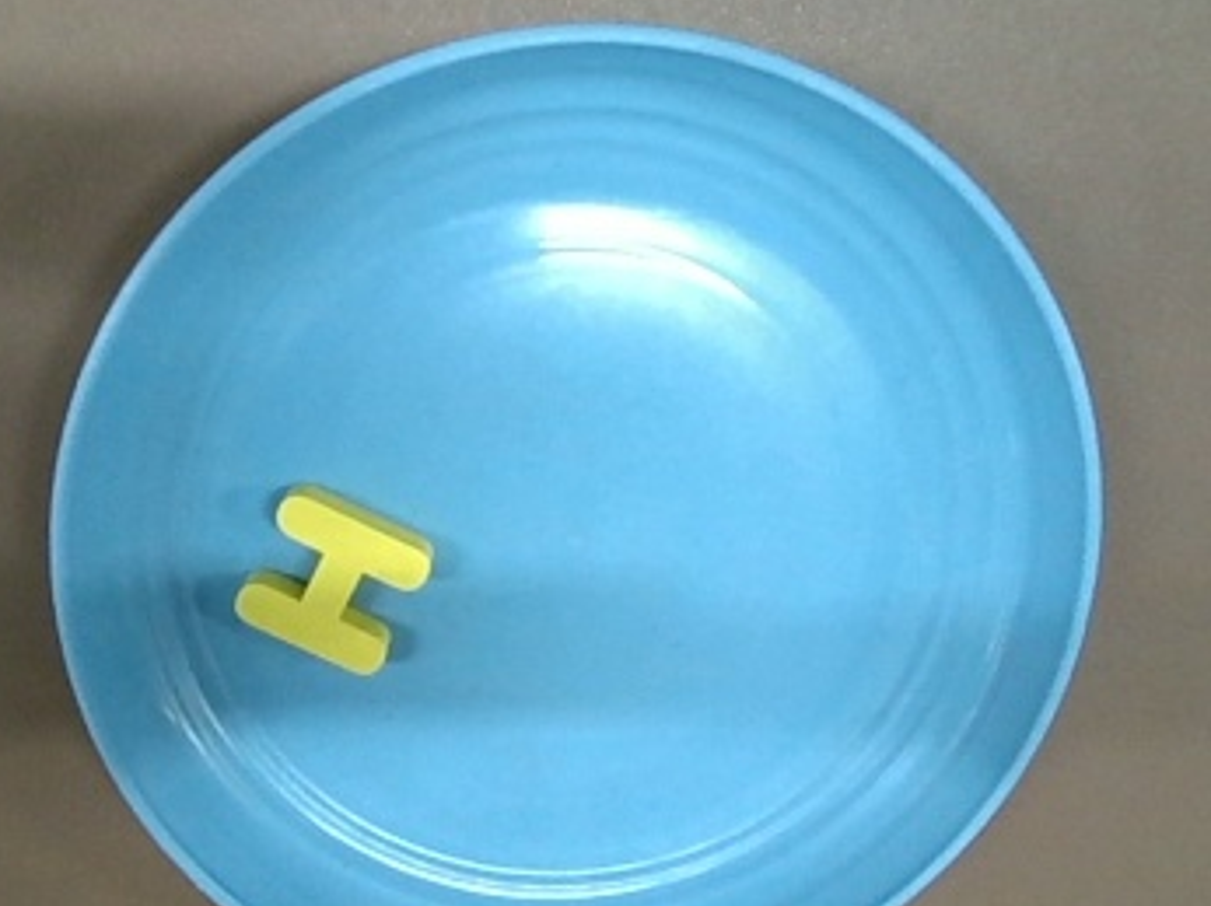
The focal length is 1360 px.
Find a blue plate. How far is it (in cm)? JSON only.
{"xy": [638, 316], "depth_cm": 26.2}
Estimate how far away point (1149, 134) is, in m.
0.26
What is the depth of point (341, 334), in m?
0.26
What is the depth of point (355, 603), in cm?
27.3
